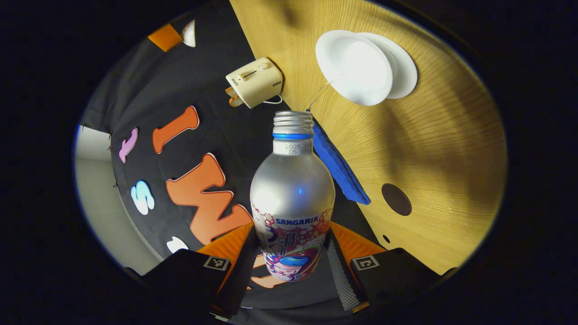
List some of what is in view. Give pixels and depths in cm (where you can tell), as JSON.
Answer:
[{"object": "wooden table", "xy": [443, 149]}, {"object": "teacup", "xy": [354, 66]}, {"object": "silver water bottle", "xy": [292, 189]}, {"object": "white saucer", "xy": [404, 74]}, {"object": "round dark coaster", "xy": [396, 199], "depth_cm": 24.3}]

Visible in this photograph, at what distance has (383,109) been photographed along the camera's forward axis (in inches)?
6.18

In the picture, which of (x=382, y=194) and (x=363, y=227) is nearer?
(x=382, y=194)

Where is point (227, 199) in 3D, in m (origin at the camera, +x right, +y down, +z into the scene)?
(-0.222, 0.139, 0.479)

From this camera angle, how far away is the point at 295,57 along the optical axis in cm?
24.0

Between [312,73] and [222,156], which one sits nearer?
[312,73]

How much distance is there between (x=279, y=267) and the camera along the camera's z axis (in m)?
0.106

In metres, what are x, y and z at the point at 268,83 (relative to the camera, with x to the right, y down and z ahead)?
(-0.064, -0.287, 0.375)

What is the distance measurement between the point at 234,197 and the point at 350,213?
0.442m

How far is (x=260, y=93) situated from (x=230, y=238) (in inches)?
17.91

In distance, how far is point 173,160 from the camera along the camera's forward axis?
1.666 ft

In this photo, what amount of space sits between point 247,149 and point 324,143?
28.5cm

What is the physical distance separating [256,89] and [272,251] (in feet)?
1.488

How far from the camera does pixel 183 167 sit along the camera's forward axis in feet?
1.645

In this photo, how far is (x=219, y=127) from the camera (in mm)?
537

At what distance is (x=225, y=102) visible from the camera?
50.0cm

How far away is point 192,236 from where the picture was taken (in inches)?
18.18
